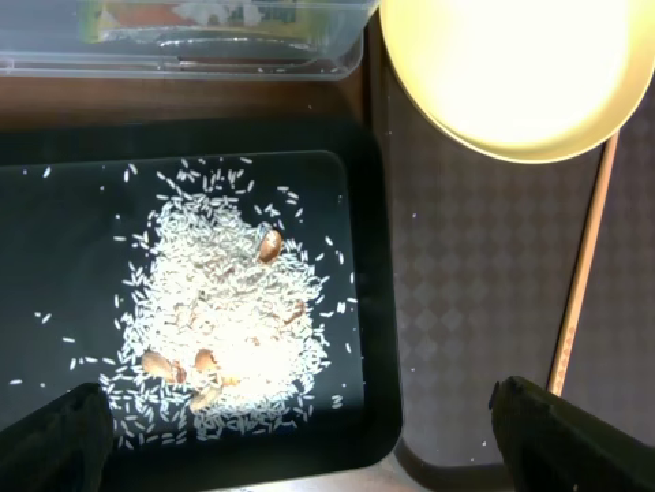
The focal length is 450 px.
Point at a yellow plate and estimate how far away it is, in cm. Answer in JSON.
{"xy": [523, 73], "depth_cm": 28.7}
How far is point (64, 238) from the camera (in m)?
0.249
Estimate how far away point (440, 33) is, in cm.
28.1
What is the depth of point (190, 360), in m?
0.255
